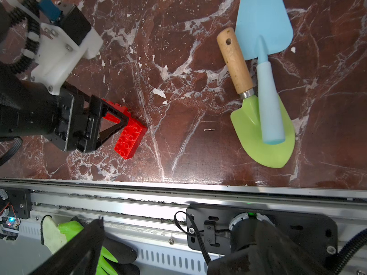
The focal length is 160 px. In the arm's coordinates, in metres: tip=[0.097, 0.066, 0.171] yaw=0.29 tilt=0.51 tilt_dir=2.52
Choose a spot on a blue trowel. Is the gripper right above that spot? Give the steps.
Blue trowel: pixel (263, 29)
Where the gripper would land: (209, 164)
Error right in the image ≈ 0.071 m
Error up in the image ≈ 0.181 m
Image right, in the arm's axes = (cos(yaw), sin(yaw)) = (cos(0.29), sin(0.29)) = (0.958, 0.286)
Image up, in the arm's axes = (-sin(yaw), cos(yaw)) = (-0.286, 0.958)
Move = error right × image right + error up × image up = 0.071 × (0.958, 0.286) + 0.181 × (-0.286, 0.958) = (0.016, 0.194) m
Target = tip + move = (0.097, 0.066) + (0.016, 0.194) = (0.113, 0.260) m
Length of the move = √(0.016² + 0.194²) = 0.195 m
Lined up (within 0.02 m)? 0.195 ≥ 0.02, so no
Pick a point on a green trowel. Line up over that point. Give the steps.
Green trowel: pixel (252, 133)
Where the gripper would land: (209, 164)
Error right in the image ≈ 0.061 m
Error up in the image ≈ 0.048 m
Image right, in the arm's axes = (cos(yaw), sin(yaw)) = (cos(0.29), sin(0.29)) = (0.958, 0.286)
Image up, in the arm's axes = (-sin(yaw), cos(yaw)) = (-0.286, 0.958)
Move = error right × image right + error up × image up = 0.061 × (0.958, 0.286) + 0.048 × (-0.286, 0.958) = (0.045, 0.063) m
Target = tip + move = (0.097, 0.066) + (0.045, 0.063) = (0.142, 0.129) m
Length of the move = √(0.045² + 0.063²) = 0.077 m
Lined up to begin with (within 0.02 m)? 0.077 ≥ 0.02, so no
